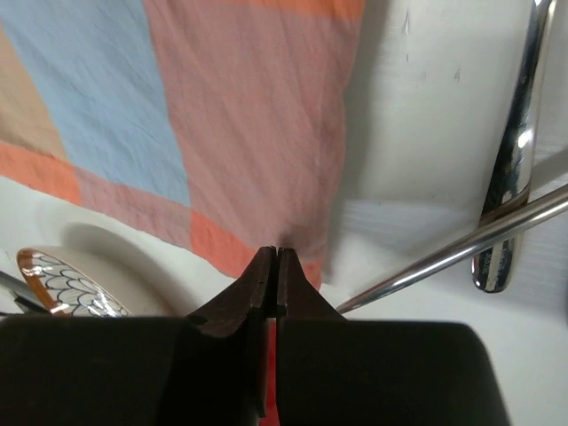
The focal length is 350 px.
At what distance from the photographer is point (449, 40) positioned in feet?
0.34

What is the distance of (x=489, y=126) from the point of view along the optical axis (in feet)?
0.37

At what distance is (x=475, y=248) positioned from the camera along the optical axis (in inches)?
5.15

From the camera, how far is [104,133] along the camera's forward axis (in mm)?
207

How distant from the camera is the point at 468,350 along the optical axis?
0.104ft

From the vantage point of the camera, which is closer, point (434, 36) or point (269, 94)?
point (434, 36)

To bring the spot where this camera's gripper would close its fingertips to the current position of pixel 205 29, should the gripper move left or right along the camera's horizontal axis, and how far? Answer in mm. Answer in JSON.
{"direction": "left", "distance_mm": 28}

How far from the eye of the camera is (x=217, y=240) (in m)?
0.21

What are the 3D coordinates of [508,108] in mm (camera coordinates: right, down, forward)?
(68, -32, 107)

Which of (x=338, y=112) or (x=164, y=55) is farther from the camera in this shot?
(x=164, y=55)

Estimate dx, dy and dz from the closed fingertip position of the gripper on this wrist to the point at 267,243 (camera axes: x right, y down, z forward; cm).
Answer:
(-0.7, -0.1, 4.0)

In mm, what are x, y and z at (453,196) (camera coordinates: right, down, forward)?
(62, -5, 133)

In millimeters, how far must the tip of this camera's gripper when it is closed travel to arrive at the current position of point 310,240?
28

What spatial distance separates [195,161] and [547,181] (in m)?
0.15

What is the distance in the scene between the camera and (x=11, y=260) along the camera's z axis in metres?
0.49

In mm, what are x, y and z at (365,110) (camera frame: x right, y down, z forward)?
(27, -37, 129)

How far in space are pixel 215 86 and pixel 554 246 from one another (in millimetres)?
147

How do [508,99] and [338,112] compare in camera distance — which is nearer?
[508,99]

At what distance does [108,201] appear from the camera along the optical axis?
9.80 inches

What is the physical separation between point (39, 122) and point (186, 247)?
0.13m

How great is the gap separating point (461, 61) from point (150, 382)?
0.12 meters

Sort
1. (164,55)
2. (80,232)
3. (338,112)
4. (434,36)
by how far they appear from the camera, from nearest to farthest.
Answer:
(434,36) → (338,112) → (164,55) → (80,232)

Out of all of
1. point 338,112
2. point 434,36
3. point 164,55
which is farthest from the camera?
point 164,55

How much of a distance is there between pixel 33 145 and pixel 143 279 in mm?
136

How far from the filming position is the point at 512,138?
4.31 inches

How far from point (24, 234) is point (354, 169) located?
1.391ft

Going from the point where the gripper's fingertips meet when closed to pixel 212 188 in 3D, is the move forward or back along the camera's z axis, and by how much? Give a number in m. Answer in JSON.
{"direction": "forward", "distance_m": 0.042}
